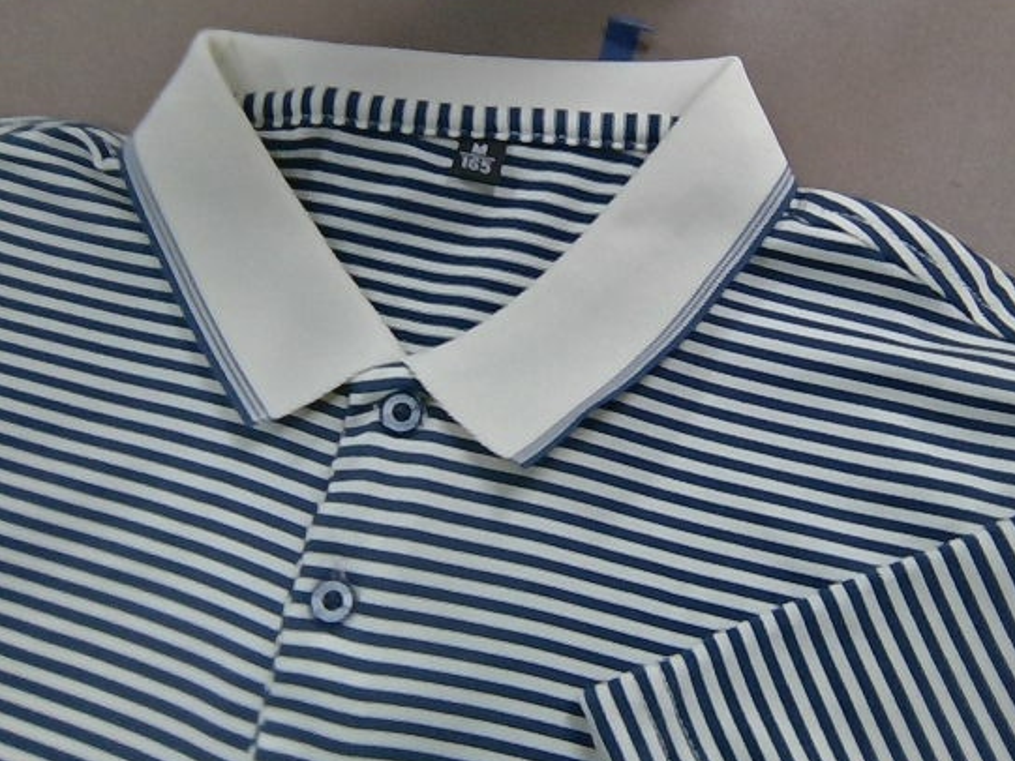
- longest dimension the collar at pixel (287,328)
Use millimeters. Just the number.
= 163
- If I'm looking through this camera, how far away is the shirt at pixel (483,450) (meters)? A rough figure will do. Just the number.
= 0.23
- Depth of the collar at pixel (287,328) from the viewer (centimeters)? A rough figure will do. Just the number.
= 23
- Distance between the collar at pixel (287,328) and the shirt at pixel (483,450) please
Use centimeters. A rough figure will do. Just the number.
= 6
